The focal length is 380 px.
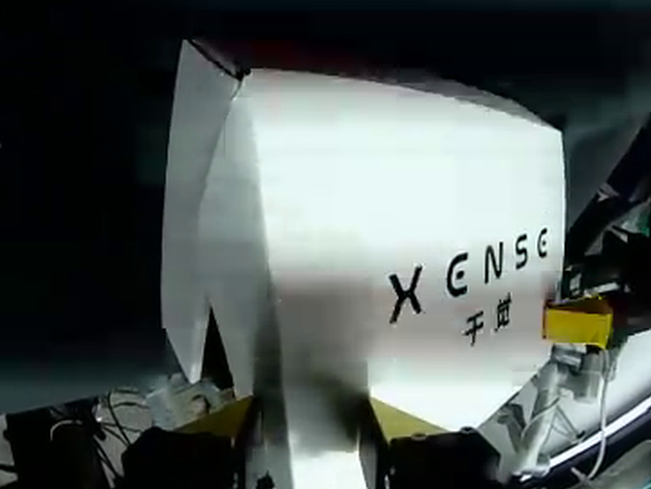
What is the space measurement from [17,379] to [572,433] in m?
2.23

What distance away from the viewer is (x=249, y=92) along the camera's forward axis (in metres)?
0.07

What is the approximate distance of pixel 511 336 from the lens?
0.17 m

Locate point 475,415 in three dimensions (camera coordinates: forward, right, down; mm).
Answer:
(164, 75, 84)

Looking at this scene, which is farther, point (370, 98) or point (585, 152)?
point (585, 152)

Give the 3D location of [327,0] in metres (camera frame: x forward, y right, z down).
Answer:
(0.112, 0.001, -0.084)

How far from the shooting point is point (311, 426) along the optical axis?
4.28 inches

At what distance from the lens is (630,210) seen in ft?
3.88

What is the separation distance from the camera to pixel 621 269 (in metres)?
0.19

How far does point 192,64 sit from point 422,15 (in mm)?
98

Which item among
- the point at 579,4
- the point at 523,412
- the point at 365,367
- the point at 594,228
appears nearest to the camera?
the point at 365,367

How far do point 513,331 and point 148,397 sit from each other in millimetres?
1067

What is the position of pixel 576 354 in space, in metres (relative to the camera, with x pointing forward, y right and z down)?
(1.228, 0.998, 0.422)

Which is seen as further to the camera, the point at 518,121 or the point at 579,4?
the point at 579,4

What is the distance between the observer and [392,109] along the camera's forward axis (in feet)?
0.30

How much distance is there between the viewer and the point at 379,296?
0.370 feet

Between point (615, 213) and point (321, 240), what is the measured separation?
4.719 ft

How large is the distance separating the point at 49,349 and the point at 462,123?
0.697ft

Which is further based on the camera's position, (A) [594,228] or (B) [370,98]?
(A) [594,228]

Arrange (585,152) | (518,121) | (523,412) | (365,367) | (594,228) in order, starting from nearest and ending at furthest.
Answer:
(365,367)
(518,121)
(585,152)
(594,228)
(523,412)

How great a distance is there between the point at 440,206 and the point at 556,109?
21.5 centimetres

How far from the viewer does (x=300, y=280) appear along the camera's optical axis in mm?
84

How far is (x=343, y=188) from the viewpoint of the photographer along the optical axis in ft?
0.28
